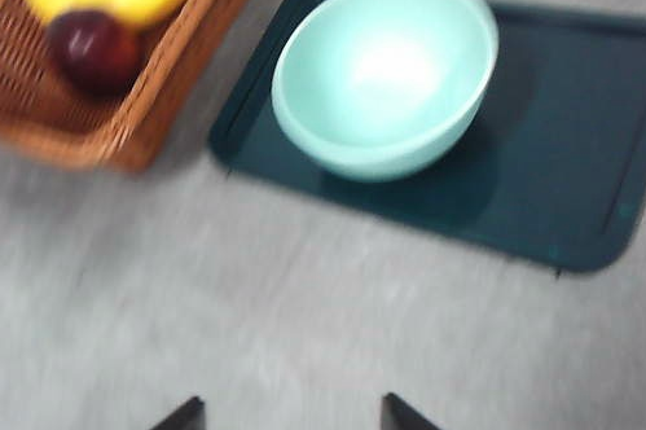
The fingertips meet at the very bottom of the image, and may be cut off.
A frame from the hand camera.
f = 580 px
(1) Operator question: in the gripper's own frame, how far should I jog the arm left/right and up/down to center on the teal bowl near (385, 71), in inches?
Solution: right 2.4in, up 2.3in
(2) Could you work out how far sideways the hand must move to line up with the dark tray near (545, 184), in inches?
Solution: right 5.5in
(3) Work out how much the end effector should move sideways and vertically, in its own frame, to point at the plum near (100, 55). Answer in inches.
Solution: left 5.2in, up 2.6in
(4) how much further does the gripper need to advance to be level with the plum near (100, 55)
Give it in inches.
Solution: ~13.1in
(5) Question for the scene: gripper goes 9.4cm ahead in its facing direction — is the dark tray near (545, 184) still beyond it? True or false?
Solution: true
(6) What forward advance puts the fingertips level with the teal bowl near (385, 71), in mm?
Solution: ~292mm
